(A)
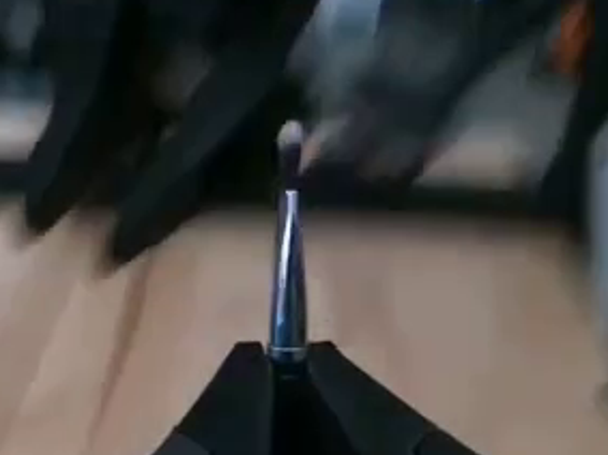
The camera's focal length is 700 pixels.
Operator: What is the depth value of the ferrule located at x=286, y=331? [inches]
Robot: The camera is 4.1 inches from the ferrule located at x=286, y=331.
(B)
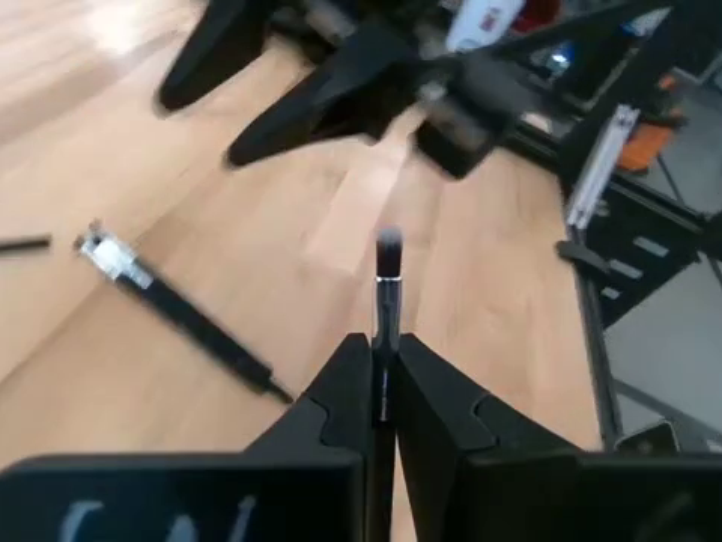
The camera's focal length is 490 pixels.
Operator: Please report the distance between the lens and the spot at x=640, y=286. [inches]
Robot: It's about 27.2 inches away.
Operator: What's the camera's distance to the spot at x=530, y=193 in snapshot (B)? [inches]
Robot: I'd estimate 22.5 inches.
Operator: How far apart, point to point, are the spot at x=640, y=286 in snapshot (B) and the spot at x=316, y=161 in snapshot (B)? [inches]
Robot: 20.1 inches or so.
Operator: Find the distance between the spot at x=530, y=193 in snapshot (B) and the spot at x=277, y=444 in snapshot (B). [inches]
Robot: 22.1 inches or so.
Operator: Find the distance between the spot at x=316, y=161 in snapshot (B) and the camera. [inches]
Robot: Estimated at 17.0 inches.
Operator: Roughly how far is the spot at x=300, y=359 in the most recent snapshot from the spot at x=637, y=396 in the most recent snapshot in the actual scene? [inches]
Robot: Roughly 72.7 inches.
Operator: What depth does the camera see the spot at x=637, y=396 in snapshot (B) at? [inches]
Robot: Maybe 69.7 inches.
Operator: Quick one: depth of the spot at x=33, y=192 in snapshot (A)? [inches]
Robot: Maybe 7.8 inches.
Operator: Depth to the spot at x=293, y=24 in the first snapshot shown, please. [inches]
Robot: 8.5 inches, roughly.
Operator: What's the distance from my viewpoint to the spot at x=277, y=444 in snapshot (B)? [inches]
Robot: Around 2.4 inches.
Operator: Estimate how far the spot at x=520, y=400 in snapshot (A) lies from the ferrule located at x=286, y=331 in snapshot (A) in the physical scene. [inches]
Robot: That's roughly 14.3 inches.
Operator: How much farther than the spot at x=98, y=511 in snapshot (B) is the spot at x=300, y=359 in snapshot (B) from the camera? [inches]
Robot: It's 9.8 inches deeper.
